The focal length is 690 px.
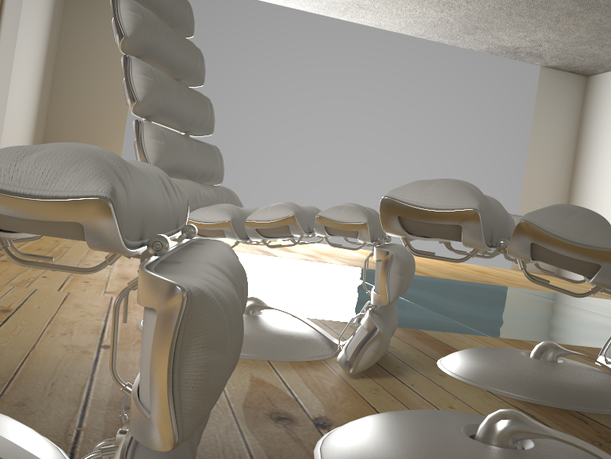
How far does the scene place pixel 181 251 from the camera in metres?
0.79

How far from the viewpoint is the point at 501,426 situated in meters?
1.03

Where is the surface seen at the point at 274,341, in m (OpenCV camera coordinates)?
(-0.08, 0.27, 1.71)

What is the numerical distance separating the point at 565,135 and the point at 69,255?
6.70 meters

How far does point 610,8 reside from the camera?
19.0ft

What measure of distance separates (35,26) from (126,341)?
4534mm

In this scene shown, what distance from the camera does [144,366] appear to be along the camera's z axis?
1.80 feet

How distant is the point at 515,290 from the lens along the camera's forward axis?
4.92 meters

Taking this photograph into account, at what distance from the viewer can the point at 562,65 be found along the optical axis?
7.90 meters

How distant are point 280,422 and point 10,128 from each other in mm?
4526

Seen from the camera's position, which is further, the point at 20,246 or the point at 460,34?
the point at 460,34

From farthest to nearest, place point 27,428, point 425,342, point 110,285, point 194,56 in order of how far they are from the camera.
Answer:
1. point 110,285
2. point 425,342
3. point 194,56
4. point 27,428

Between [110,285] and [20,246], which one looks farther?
[20,246]

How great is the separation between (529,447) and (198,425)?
68 centimetres

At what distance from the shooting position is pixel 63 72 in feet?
22.5

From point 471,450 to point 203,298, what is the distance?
61cm

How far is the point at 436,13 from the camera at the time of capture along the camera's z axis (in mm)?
6722

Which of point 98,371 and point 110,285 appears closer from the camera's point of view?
point 98,371

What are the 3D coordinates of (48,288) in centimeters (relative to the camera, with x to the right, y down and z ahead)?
(-80, 18, 221)

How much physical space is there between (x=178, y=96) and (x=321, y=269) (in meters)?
2.58

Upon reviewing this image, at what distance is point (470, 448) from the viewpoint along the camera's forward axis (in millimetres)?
994

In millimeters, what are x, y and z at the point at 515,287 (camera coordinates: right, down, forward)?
(1624, 446, 5322)

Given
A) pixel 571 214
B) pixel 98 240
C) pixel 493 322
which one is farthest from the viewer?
pixel 493 322
